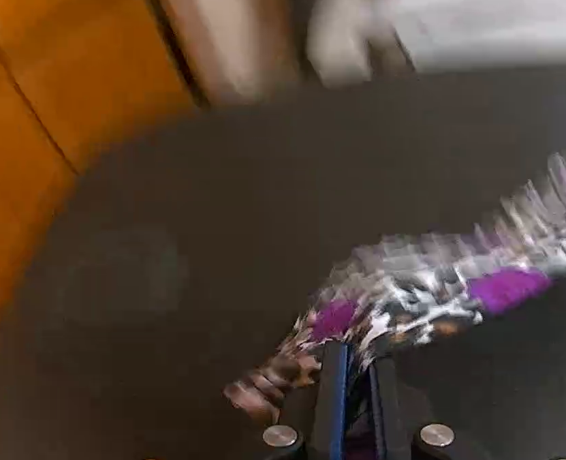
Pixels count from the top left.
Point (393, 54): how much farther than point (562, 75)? 23.6 centimeters
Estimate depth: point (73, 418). 27.5 centimeters
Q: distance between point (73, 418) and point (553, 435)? 32.3 centimeters
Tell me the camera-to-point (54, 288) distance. 38.5 centimeters
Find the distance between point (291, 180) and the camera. 36.3 centimeters
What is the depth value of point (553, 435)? 16.7 centimeters
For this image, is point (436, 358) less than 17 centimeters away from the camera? no
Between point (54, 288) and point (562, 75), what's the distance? 56.8 centimeters
